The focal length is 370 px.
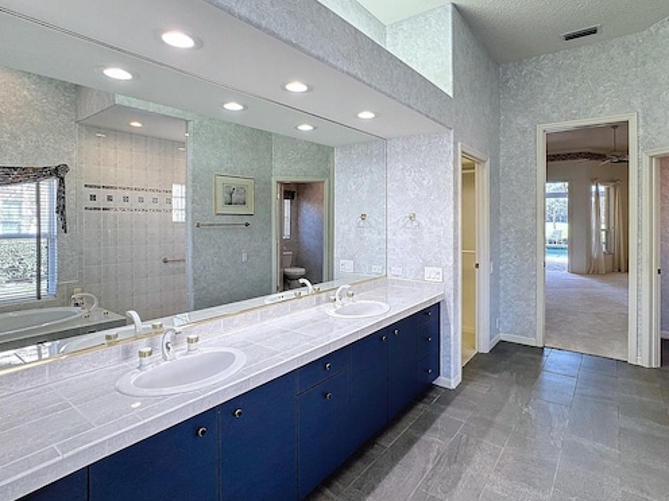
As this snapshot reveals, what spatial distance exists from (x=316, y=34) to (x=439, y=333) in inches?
100

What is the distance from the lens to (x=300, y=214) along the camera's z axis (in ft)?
9.01

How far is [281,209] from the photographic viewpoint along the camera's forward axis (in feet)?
8.51

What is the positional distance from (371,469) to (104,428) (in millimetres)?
1561

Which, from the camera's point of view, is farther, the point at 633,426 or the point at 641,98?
the point at 641,98

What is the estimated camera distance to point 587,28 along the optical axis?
126 inches

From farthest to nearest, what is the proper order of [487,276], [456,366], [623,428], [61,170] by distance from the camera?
[487,276] → [456,366] → [623,428] → [61,170]

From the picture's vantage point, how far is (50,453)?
1141 mm

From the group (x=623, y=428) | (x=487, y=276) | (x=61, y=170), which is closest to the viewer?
(x=61, y=170)

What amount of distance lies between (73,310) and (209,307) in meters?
0.66

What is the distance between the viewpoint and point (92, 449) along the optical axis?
1178 millimetres

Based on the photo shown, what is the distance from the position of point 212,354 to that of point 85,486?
0.75 m

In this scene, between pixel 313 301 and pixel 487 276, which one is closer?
pixel 313 301

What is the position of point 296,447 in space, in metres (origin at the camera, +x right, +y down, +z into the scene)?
(-0.17, 0.93, 1.87)

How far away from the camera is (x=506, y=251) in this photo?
429cm

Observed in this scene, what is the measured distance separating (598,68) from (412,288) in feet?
10.1

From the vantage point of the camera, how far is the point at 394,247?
343cm

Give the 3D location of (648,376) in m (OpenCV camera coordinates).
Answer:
(2.89, 1.15, 3.28)

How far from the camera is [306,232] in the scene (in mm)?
2835

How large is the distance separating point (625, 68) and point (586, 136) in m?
4.51

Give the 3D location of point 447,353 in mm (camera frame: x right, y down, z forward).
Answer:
(994, 882, 3244)

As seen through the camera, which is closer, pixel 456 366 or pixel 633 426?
pixel 633 426

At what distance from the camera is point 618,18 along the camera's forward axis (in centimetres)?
301
